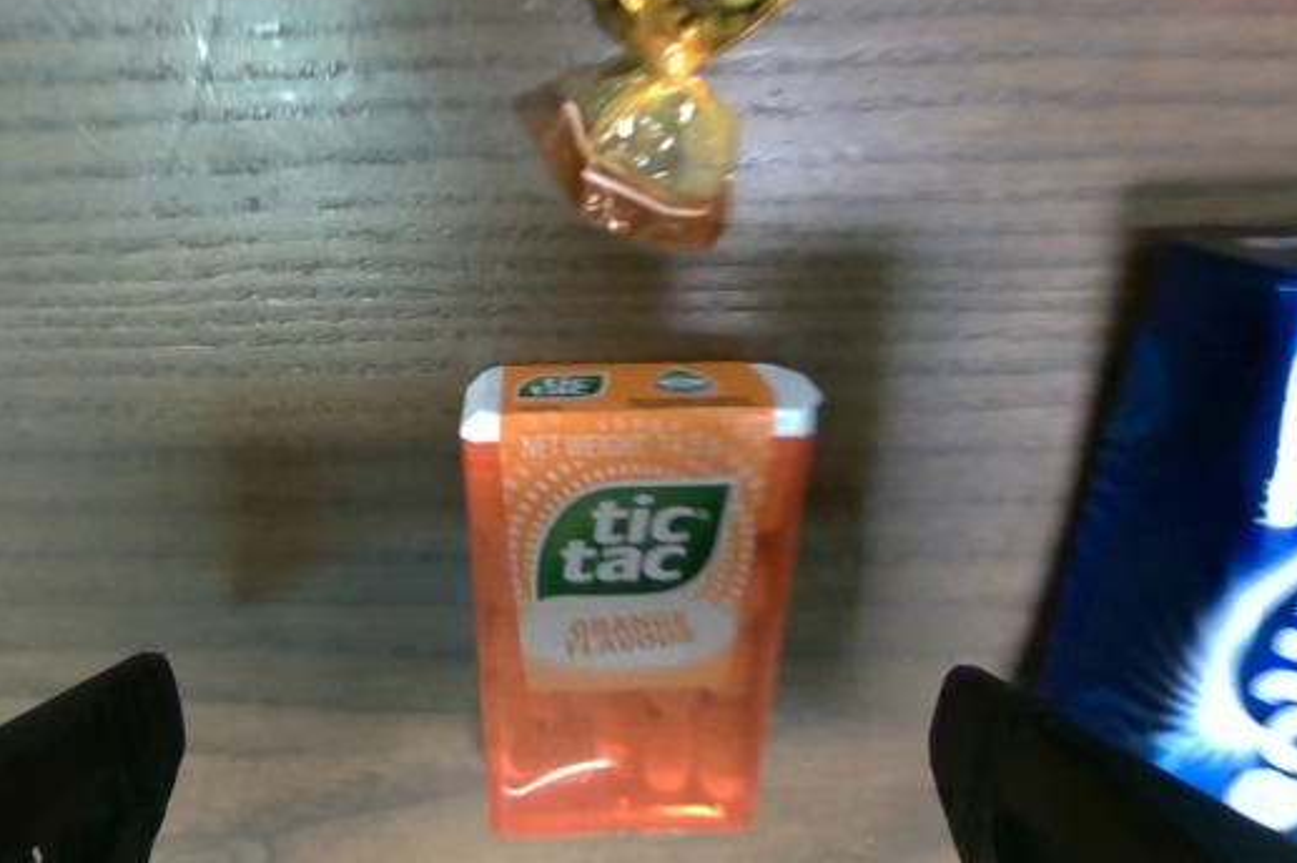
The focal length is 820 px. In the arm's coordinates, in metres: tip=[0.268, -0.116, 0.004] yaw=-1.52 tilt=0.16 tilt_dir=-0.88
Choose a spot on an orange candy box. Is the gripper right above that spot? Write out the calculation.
Orange candy box: pixel (648, 585)
Spot straight below the gripper: (540, 706)
Offset right in the image ≈ 0.012 m
Offset up in the image ≈ 0.017 m
Image right, in the arm's axes = (cos(yaw), sin(yaw)) = (cos(-1.52), sin(-1.52)) = (0.051, -0.999)
Image up, in the arm's axes = (-sin(yaw), cos(yaw)) = (0.999, 0.051)
Move = offset right * image right + offset up * image up = 0.012 * (0.051, -0.999) + 0.017 * (0.999, 0.051) = (0.018, -0.011) m
New position = tip + move = (0.268, -0.116) + (0.018, -0.011) = (0.286, -0.127) m
Distance to move = sqrt(0.018^2 + (-0.011)^2) = 0.021 m
Lined up (within 0.02 m)? 0.021 >= 0.02, so no
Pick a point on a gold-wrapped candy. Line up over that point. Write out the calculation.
Gold-wrapped candy: pixel (648, 111)
Spot straight below the gripper: (540, 706)
Offset right in the image ≈ 0.011 m
Offset up in the image ≈ 0.068 m
Image right, in the arm's axes = (cos(yaw), sin(yaw)) = (cos(-1.52), sin(-1.52)) = (0.051, -0.999)
Image up, in the arm's axes = (-sin(yaw), cos(yaw)) = (0.999, 0.051)
Move = offset right * image right + offset up * image up = 0.011 * (0.051, -0.999) + 0.068 * (0.999, 0.051) = (0.068, -0.008) m
New position = tip + move = (0.268, -0.116) + (0.068, -0.008) = (0.336, -0.124) m
Distance to move = sqrt(0.068^2 + (-0.008)^2) = 0.068 m
Lined up already (within 0.02 m)? 0.068 >= 0.02, so no
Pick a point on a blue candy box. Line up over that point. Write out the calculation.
Blue candy box: pixel (1235, 538)
Spot straight below the gripper: (540, 706)
Offset right in the image ≈ 0.074 m
Offset up in the image ≈ 0.023 m
Image right, in the arm's axes = (cos(yaw), sin(yaw)) = (cos(-1.52), sin(-1.52)) = (0.051, -0.999)
Image up, in the arm's axes = (-sin(yaw), cos(yaw)) = (0.999, 0.051)
Move = offset right * image right + offset up * image up = 0.074 * (0.051, -0.999) + 0.023 * (0.999, 0.051) = (0.027, -0.073) m
New position = tip + move = (0.268, -0.116) + (0.027, -0.073) = (0.295, -0.189) m
Distance to move = sqrt(0.027^2 + (-0.073)^2) = 0.078 m
Lined up already (within 0.02 m)? 0.078 >= 0.02, so no
